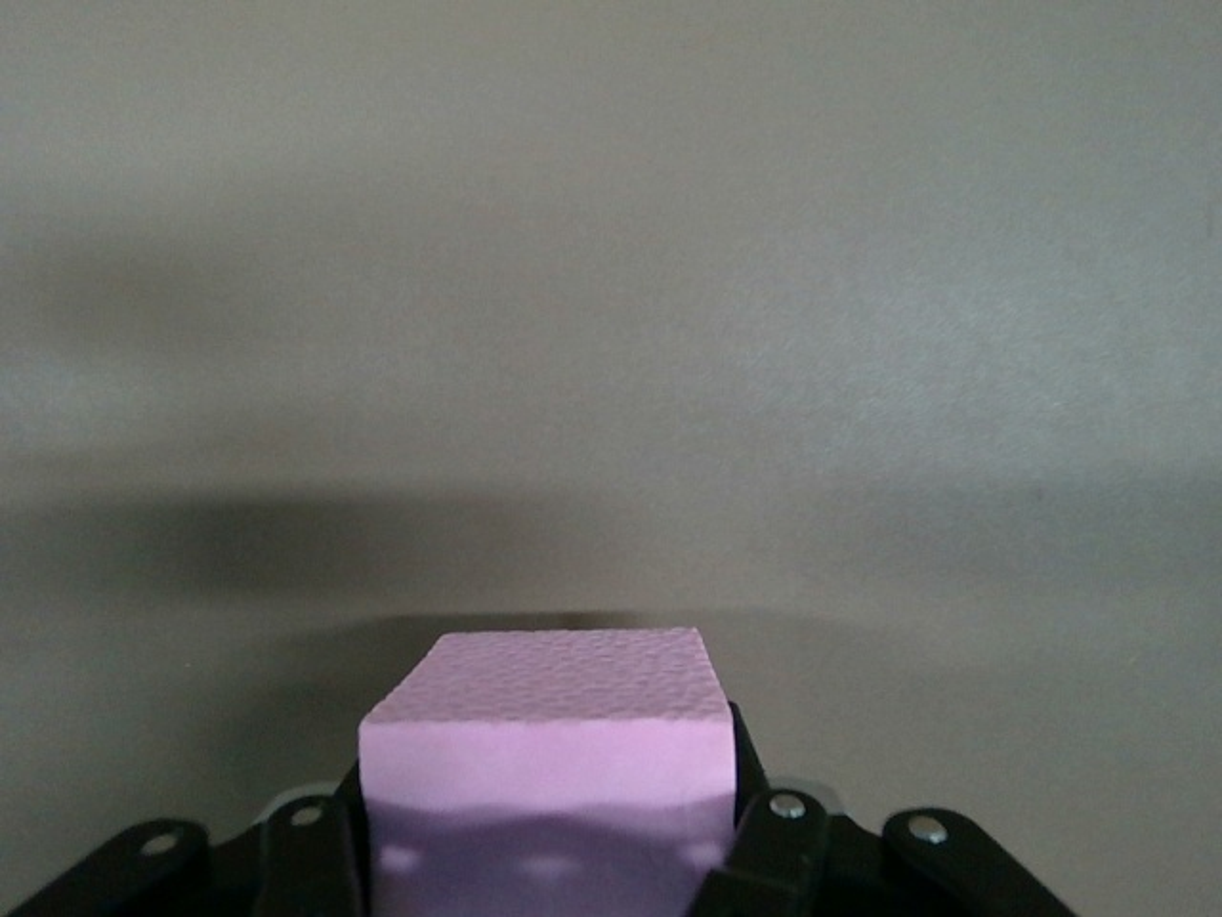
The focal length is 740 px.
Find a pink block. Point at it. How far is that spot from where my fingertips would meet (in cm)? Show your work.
Where the fingertips would meet: at (567, 730), depth ≈ 16.4 cm
Pink block: at (548, 768), depth ≈ 11.7 cm
Forward = object depth - fingertip depth = 11.7 - 16.4 = -4.7 cm
Right of the fingertips ≈ 0.0 cm
Down from the fingertips ≈ -1.1 cm
Straight-line distance = √(forward² + right² + down²) = √((-4.7)² + 0.0² + (-1.1)²) = 4.8 cm
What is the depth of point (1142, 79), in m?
0.210
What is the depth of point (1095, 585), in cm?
21.3
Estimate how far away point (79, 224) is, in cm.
21.7
